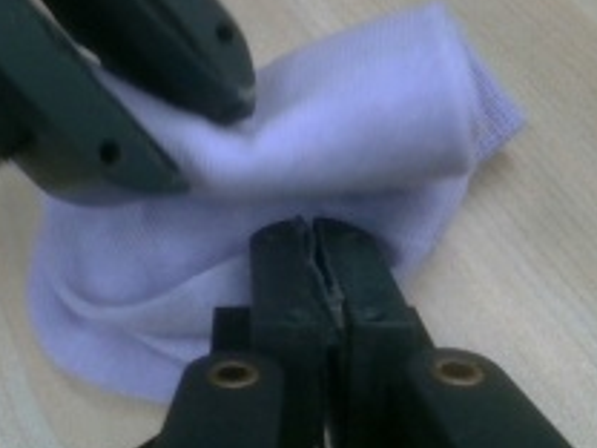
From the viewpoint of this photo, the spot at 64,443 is 11.3 cm away.
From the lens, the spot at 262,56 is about 14.6 cm away.
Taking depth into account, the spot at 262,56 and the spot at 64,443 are 9.3 cm apart.
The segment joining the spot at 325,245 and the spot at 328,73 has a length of 2.2 cm.
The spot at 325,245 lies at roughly 8.5 cm from the camera.
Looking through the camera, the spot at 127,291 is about 9.8 cm away.
